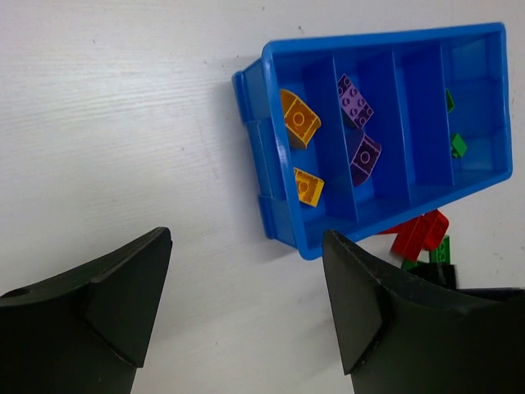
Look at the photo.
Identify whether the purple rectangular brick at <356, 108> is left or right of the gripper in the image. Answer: right
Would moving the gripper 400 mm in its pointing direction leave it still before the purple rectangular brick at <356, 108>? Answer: no
